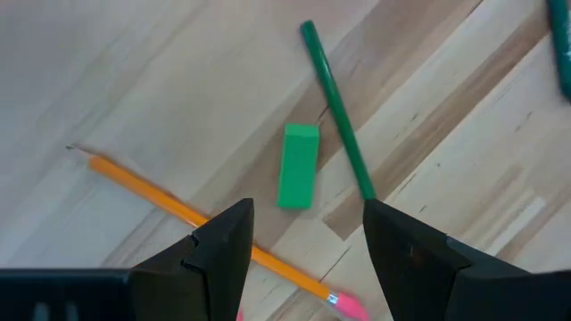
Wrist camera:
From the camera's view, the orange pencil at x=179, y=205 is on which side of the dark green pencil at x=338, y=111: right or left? left
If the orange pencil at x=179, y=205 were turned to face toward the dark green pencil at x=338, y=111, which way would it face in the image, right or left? right
